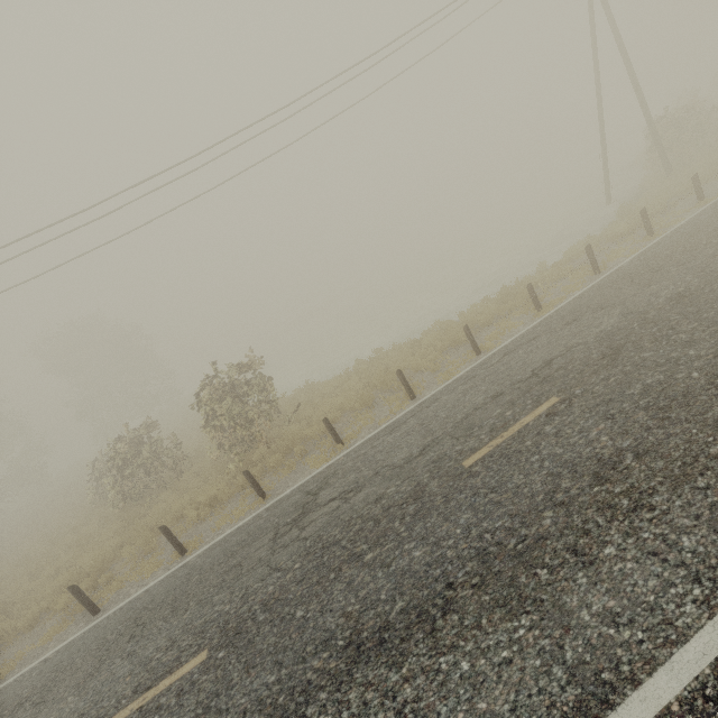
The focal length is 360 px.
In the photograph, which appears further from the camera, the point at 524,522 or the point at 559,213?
the point at 559,213

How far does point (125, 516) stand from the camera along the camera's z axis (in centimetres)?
1421

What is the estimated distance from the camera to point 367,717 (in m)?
3.79

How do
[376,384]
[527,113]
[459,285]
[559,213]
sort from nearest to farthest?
[376,384], [459,285], [559,213], [527,113]

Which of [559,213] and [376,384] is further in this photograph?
[559,213]

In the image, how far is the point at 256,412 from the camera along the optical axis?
12578 mm

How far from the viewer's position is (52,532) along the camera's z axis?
19.6 meters

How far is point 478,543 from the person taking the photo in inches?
193

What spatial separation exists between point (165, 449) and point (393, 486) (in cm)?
1242

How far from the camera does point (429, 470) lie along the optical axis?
22.6 feet

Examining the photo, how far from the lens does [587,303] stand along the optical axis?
32.6 feet

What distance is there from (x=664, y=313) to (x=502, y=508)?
569 centimetres

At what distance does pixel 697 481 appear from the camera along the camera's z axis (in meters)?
4.18

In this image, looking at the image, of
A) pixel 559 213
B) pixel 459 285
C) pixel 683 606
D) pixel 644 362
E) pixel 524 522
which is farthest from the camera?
pixel 559 213

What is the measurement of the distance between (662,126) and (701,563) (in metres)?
24.8

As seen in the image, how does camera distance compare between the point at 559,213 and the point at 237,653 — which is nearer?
the point at 237,653

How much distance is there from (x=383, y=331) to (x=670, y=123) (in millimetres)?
18919

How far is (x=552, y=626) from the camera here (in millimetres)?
3666

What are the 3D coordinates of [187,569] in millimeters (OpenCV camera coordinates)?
(-4062, 4994, 8523)

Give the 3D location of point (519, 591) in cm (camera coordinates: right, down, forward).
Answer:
(184, 266, 411)

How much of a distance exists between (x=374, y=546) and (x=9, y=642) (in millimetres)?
12410
